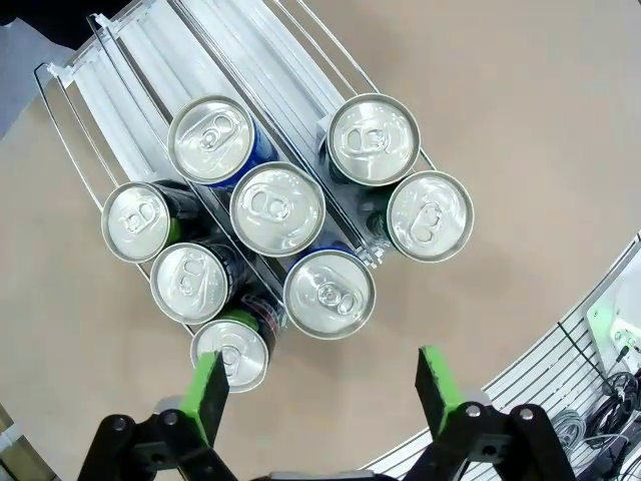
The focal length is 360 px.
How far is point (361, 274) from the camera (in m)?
0.197
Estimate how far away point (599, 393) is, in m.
0.514
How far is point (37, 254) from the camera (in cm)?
33.1
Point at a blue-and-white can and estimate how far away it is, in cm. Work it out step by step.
Position in the image: (331, 288)
Edges: (296, 326), (361, 261)
Size in the image = √((361 − 296)² + (326 − 261)²) = 92 px
Real size ≈ 5.2 cm
Depth = focal length × real size ÷ size in the image = 360 × 5.2 ÷ 92 = 20.3 cm
